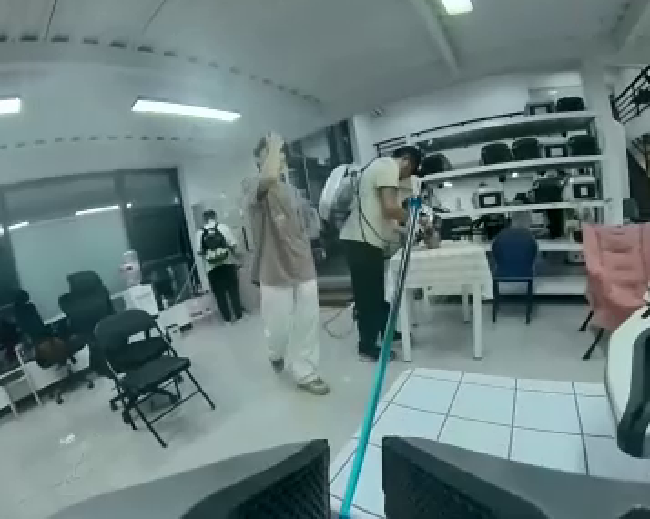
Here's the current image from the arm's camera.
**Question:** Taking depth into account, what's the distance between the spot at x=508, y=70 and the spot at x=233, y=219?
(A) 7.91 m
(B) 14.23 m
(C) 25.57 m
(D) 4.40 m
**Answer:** D

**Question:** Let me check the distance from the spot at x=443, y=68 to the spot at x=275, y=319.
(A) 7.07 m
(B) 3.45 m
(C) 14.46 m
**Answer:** B

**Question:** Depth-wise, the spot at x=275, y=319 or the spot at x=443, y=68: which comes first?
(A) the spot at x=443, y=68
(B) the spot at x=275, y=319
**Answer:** B

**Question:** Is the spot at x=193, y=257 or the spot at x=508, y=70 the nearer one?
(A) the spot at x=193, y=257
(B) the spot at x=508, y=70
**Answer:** B

